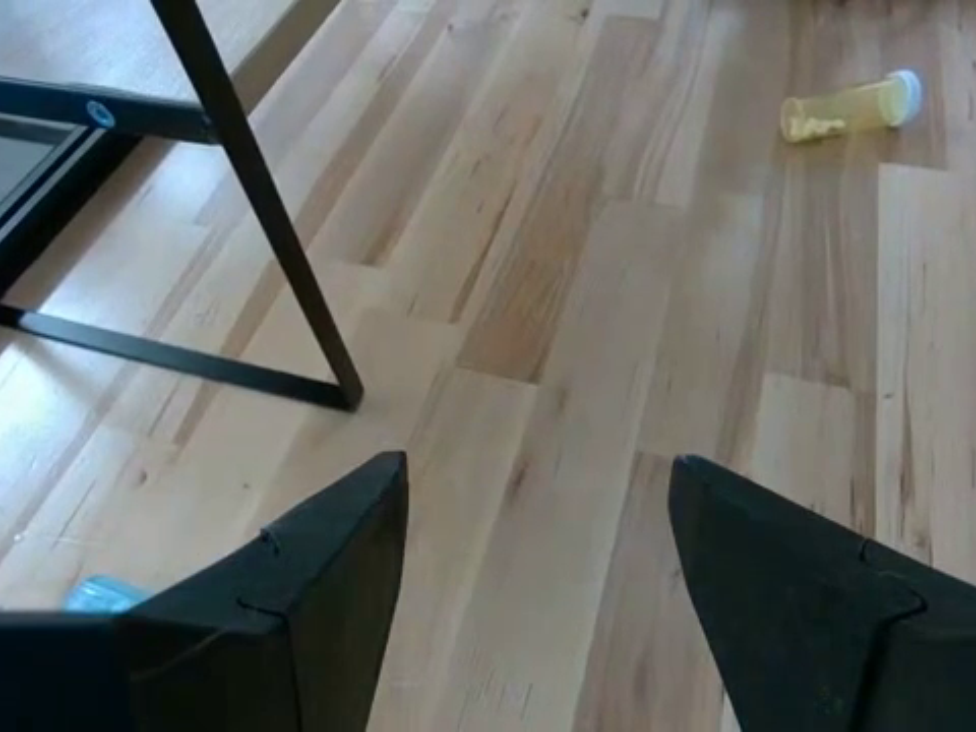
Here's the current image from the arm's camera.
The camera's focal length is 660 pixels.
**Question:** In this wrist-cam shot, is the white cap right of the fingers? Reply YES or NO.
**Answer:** YES.

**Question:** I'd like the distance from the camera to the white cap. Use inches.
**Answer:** From the viewpoint of this photo, the white cap is 12.8 inches away.

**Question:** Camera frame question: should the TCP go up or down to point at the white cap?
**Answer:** To line up on the white cap, the camera view shows the gripper should go up.

